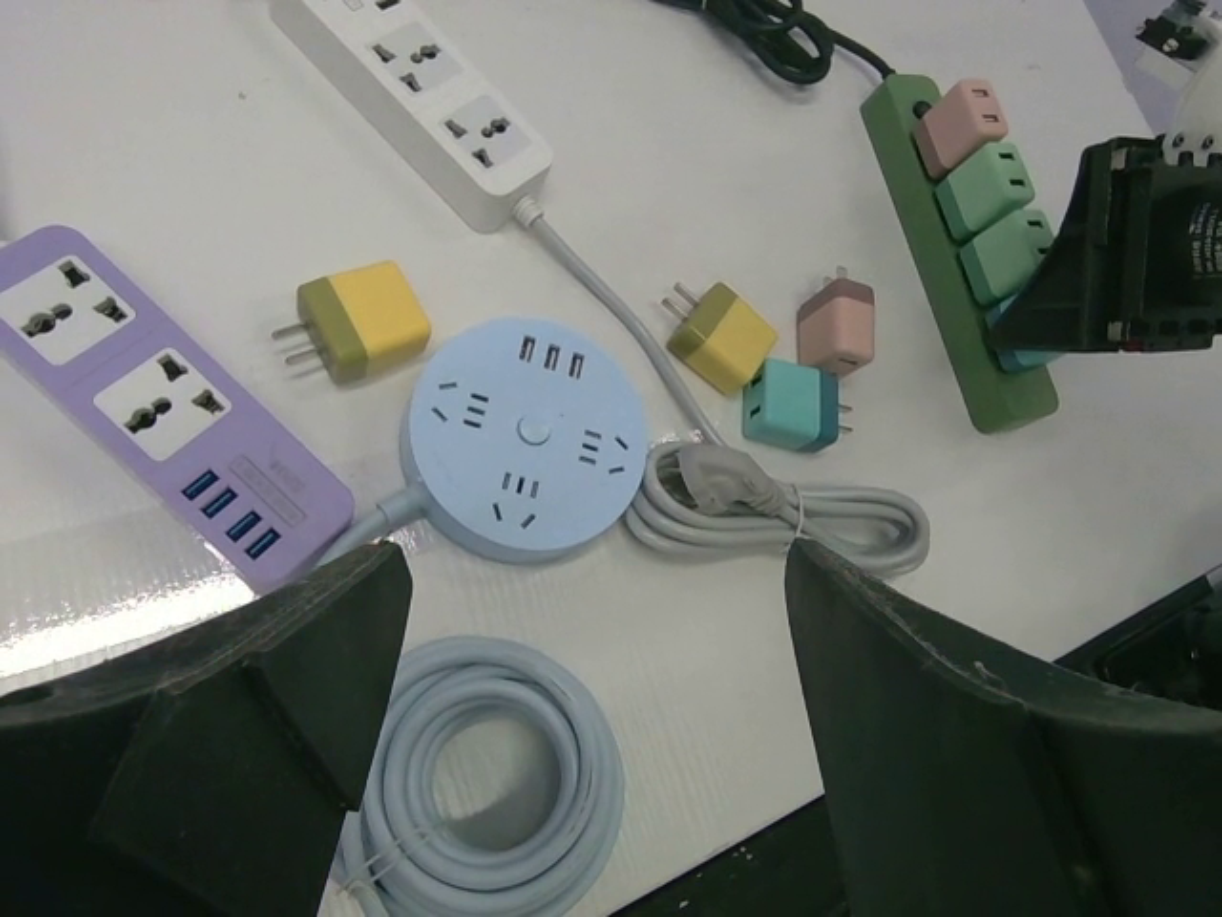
If a gripper can open just wide enough to grasp the round blue power strip located at (524,434), can it open wide enough to grasp the teal plug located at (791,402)?
Yes.
For someone being photographed and looking back at this camera, is the white power strip located at (379,48) on their right or left?
Right.
If a gripper is opened to exactly fit the round blue power strip located at (524,434) and then used on the teal plug, would the opening be too narrow or too wide?
Too wide.
A tight bounding box around the white power strip located at (379,48) must grow to also include the teal plug. Which side edge has to be pushed outward, the right or left one?
Right.
Suppose the camera were aimed squarely at the teal plug. Which way, right or left, should it pan to center the round blue power strip located at (524,434)?
Left.
